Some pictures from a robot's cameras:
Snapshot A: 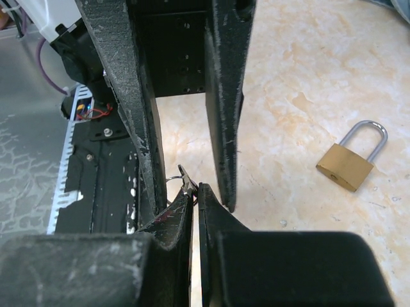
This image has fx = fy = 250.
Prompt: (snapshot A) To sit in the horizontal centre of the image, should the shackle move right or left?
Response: Left

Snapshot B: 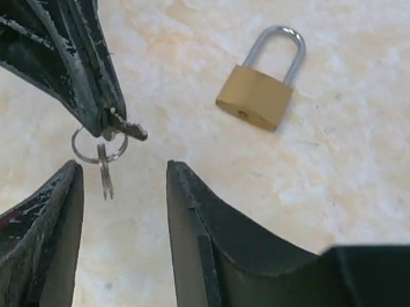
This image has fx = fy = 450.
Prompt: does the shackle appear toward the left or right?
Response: Right

